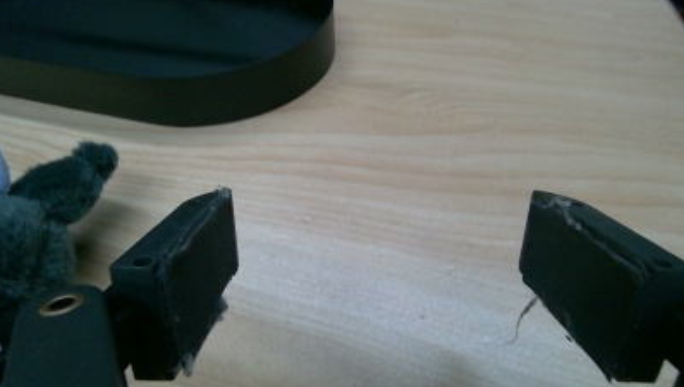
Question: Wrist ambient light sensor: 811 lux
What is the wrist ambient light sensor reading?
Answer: 811 lux

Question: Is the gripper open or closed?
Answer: The gripper is open, with a wide gap between its fingers.

Question: If I'm looking through this camera, how far away is the plush toy @ (36, 224)? Use centimeters.
Answer: 11.2 cm

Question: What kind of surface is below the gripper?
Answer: It is a light surface with a wood grain pattern.

Question: Is point (602, 382) located more distant from the camera compared to point (423, 176)? Yes or no?
Answer: no

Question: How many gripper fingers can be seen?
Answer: Two

